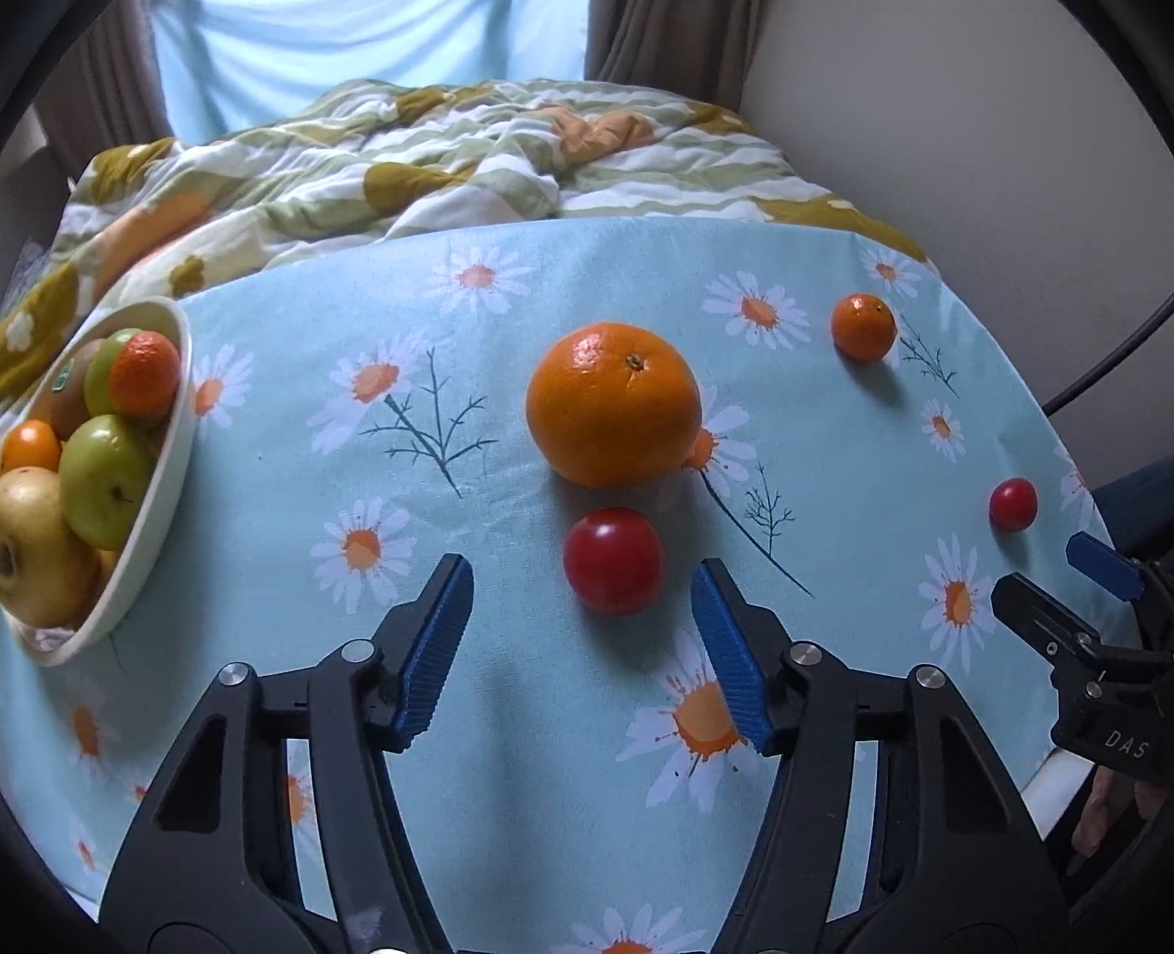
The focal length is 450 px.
Q: After turning the picture upside down, would the small mandarin at [865, 328] end up nearer the top edge than the red tomato at [612, 561]?
A. yes
B. no
A: B
Q: Would the small mandarin at [865, 328] need a longer hook than the red tomato at [612, 561] to pull it in to the camera?
A. yes
B. no
A: A
Q: Which way should the gripper drift, left or right, to steer clear of the small mandarin at [865, 328]?
A. left
B. right
A: A
Q: Suppose the image were accidentally flipped horizontally. Would the small mandarin at [865, 328] then show up to the left or right of the red tomato at [612, 561]?
A. left
B. right
A: A
Q: In pixel coordinates with the origin at the top-left and y increasing downward, which has the larger y value: the red tomato at [612, 561] or the small mandarin at [865, 328]?
A. the red tomato
B. the small mandarin
A: A
